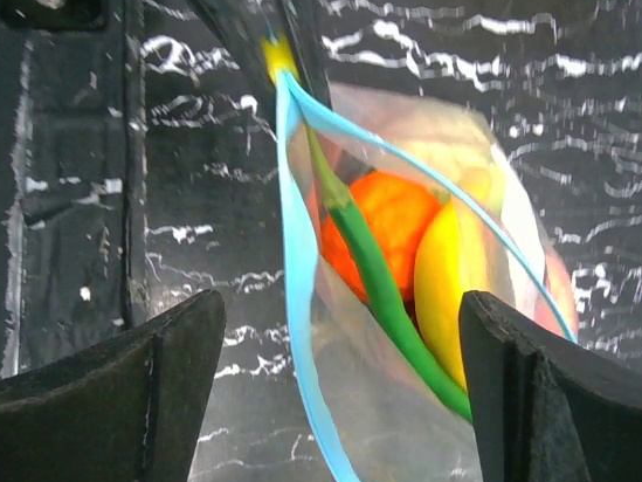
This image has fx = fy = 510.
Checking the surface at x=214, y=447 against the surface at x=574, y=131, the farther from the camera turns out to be the surface at x=574, y=131.
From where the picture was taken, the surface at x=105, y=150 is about 368mm away.
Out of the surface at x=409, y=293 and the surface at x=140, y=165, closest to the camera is the surface at x=409, y=293.
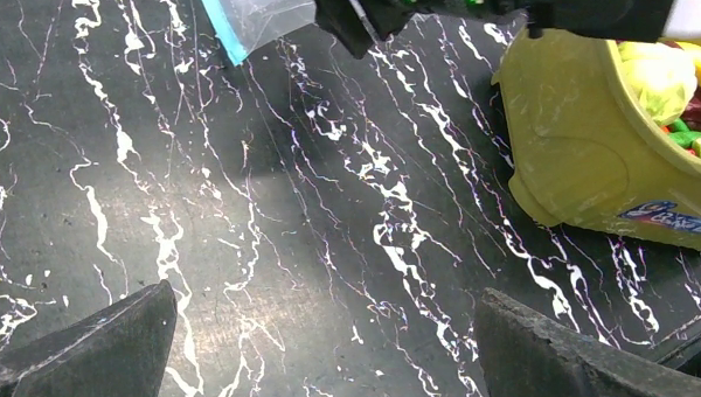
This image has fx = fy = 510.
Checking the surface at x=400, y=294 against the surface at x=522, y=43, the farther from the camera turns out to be the surface at x=522, y=43.
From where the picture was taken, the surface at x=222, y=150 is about 437mm away.
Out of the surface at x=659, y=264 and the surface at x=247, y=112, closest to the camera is the surface at x=247, y=112.
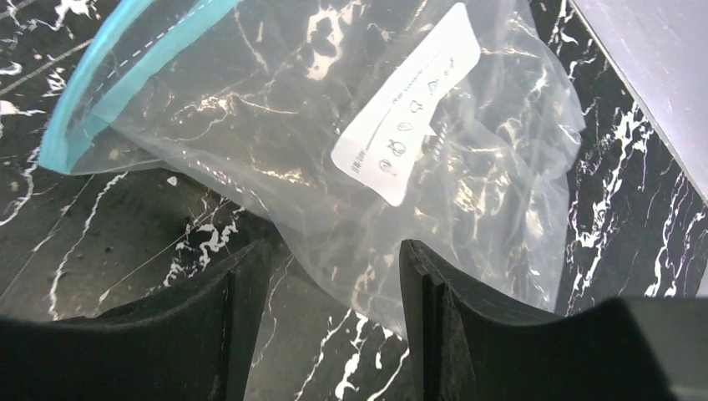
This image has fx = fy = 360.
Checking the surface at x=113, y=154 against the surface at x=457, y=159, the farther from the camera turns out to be the surface at x=457, y=159.
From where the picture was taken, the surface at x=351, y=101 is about 215mm away.
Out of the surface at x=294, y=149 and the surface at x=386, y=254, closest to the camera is the surface at x=294, y=149.
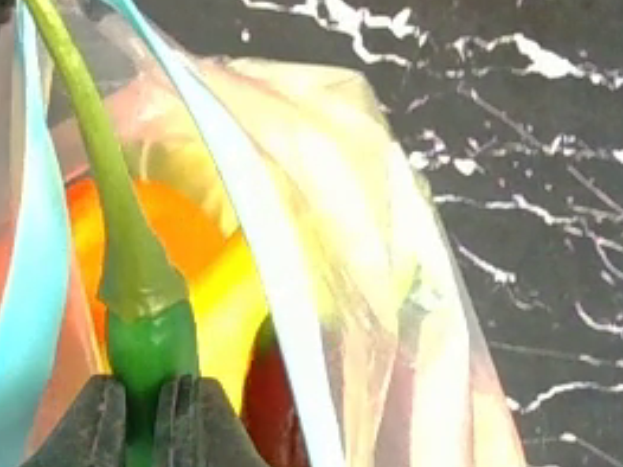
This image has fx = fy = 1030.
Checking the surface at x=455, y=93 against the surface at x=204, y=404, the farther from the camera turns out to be the surface at x=455, y=93.
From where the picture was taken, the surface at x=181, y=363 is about 141mm away.
